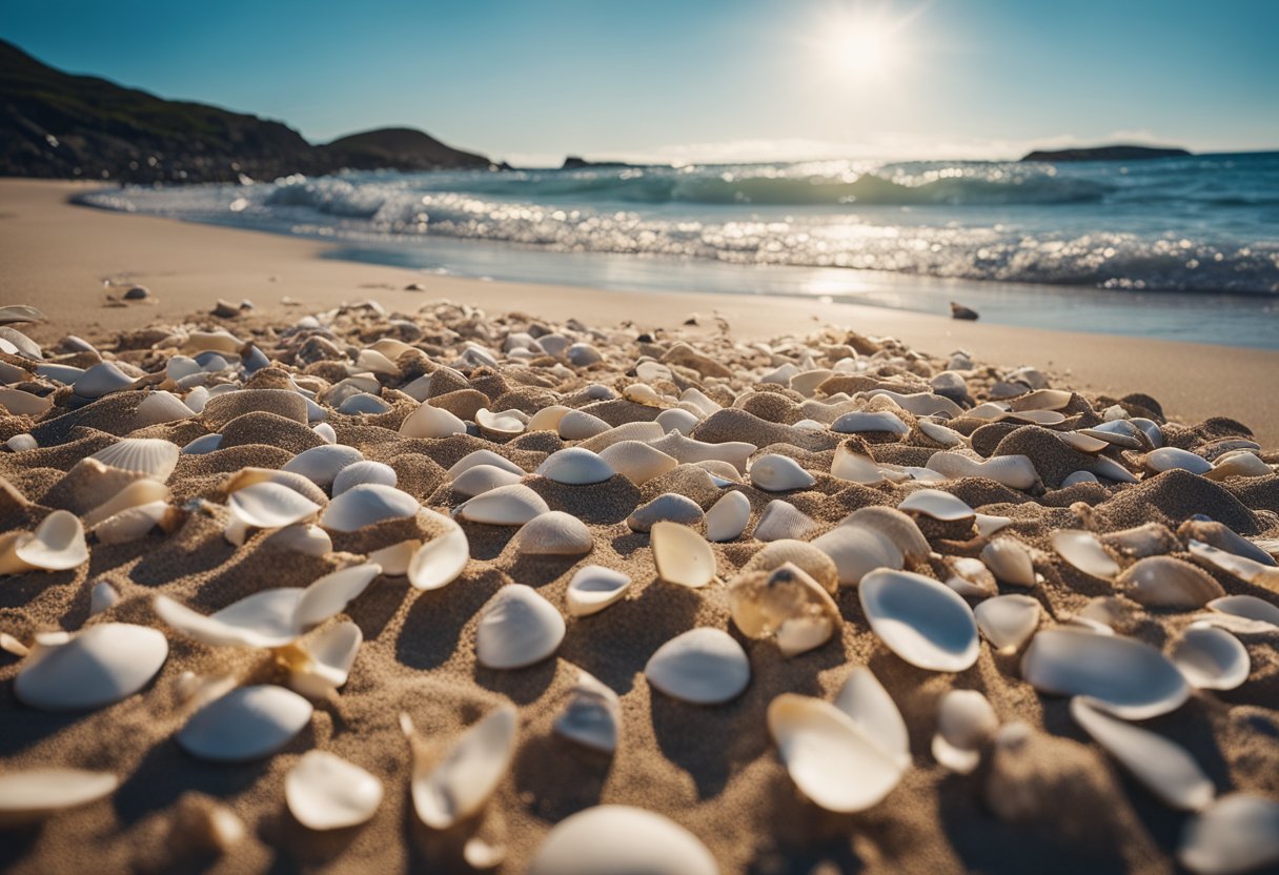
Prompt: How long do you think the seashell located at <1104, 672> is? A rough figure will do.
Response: That's around 2 in.

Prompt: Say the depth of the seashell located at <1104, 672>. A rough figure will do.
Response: Estimated at 12 in.

